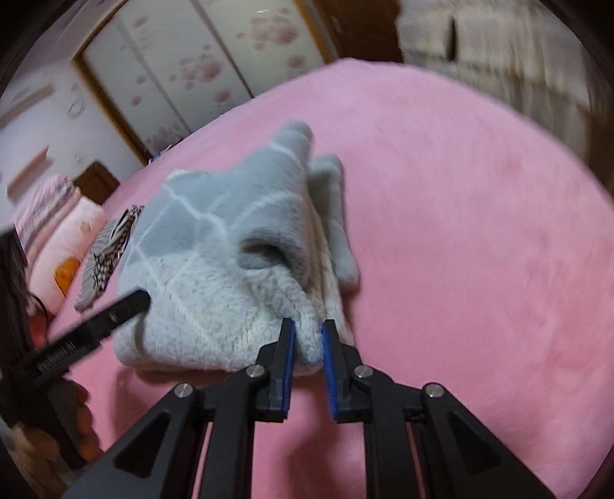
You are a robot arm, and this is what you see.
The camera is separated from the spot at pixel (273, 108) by sixty centimetres.
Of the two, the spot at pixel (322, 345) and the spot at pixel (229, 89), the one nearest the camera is the spot at pixel (322, 345).
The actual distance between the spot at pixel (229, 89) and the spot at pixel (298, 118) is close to one hundred eighty-four centimetres.
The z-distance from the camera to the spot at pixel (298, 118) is forty-one centimetres.
